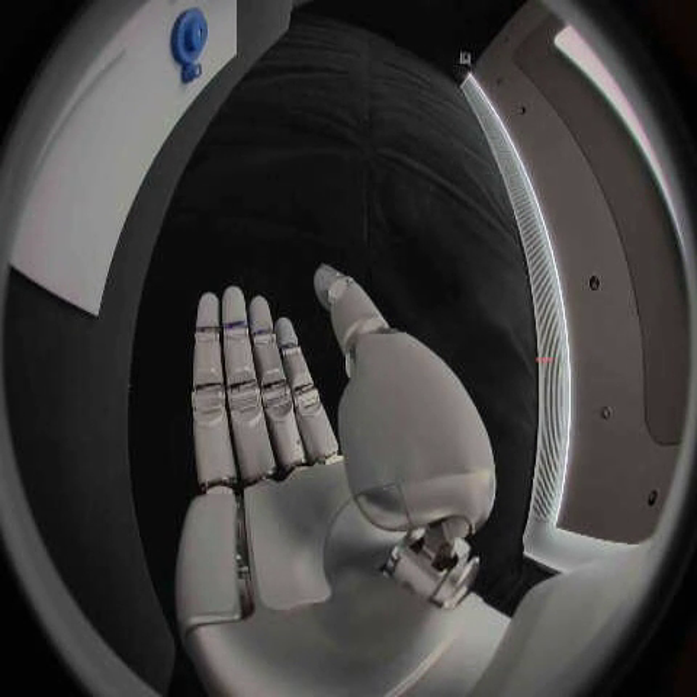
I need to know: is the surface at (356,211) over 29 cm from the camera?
yep
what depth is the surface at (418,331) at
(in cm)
70.3 cm
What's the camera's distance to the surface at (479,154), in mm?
1075 mm
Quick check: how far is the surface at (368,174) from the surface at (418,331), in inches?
22.1 in
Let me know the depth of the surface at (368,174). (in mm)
695 mm
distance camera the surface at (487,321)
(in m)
0.812 m
